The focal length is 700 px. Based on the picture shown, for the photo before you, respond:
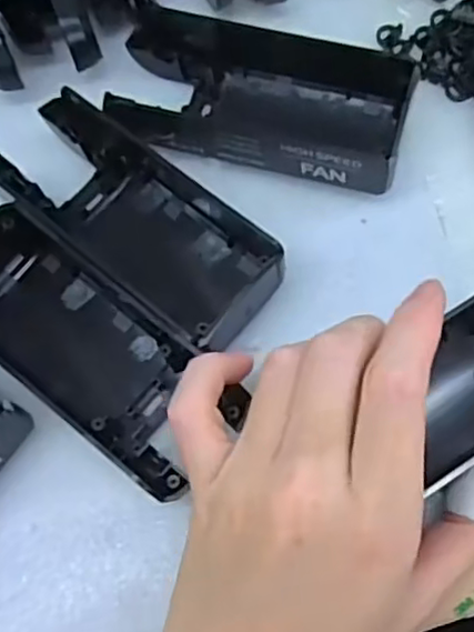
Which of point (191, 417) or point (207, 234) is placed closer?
point (191, 417)

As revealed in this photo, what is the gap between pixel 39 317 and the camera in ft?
0.858

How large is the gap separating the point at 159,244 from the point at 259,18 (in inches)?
4.22

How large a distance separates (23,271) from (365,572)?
0.165 m

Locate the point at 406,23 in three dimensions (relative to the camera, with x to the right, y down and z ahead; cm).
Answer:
(6.9, -11.7, 28.4)

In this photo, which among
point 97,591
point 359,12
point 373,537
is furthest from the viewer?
point 359,12

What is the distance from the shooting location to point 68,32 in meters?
0.270

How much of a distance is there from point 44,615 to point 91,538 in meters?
0.028

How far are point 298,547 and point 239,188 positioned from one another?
0.474ft

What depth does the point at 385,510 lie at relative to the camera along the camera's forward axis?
6.73 inches

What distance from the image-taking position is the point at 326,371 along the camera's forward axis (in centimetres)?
18.4

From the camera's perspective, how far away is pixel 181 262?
0.844 feet

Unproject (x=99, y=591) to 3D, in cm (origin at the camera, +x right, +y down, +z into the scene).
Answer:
(-4.4, 8.9, 22.5)

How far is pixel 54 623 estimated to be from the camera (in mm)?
224

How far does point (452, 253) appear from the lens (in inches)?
9.85

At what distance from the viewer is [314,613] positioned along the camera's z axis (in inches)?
6.77

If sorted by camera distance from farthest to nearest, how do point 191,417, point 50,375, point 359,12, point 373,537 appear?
point 359,12 > point 50,375 > point 191,417 > point 373,537

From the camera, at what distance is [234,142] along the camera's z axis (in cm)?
25.7

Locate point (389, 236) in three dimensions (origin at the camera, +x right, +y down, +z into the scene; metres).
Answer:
(0.057, -0.029, 0.257)

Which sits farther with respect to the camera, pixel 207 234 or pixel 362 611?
pixel 207 234

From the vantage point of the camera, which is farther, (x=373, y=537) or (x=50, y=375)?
(x=50, y=375)

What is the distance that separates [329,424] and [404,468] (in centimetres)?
2.2

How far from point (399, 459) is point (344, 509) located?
0.062 ft
